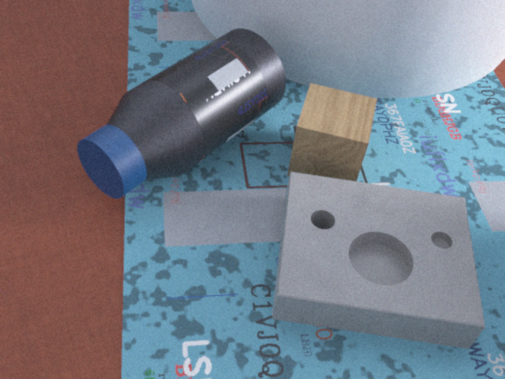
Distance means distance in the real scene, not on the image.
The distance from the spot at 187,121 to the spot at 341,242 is 0.084 metres.
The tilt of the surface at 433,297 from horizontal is 0°.
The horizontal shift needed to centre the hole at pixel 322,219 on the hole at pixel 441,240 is 0.051 metres.
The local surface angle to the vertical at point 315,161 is 0°.
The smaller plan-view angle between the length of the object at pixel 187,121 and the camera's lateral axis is 50°.
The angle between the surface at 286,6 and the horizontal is 84°.
